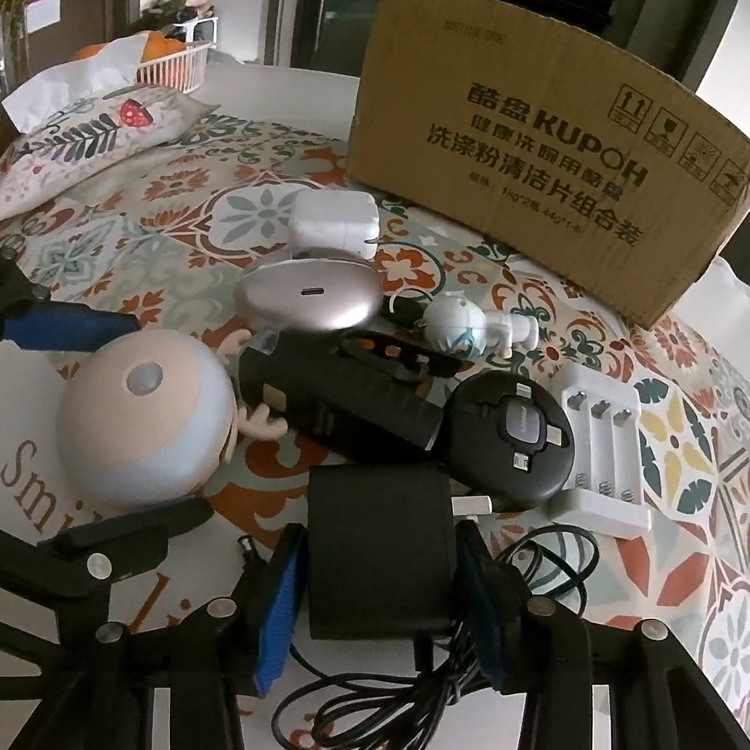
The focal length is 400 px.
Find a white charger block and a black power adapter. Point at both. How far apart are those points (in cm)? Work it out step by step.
White charger block: at (342, 220), depth ≈ 16.7 cm
Black power adapter: at (381, 523), depth ≈ 10.7 cm
Gap in the image plane ≈ 12.7 cm
Depth gap = 16.7 - 10.7 = 6.0 cm
Total distance = √(gap in the image plane² + depth gap²) = √(12.7² + 6.0²) = 14.0 cm
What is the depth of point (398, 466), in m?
0.116
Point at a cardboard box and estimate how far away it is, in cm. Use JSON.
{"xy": [501, 117], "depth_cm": 14.5}
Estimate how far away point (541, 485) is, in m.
0.126
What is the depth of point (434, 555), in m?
0.103
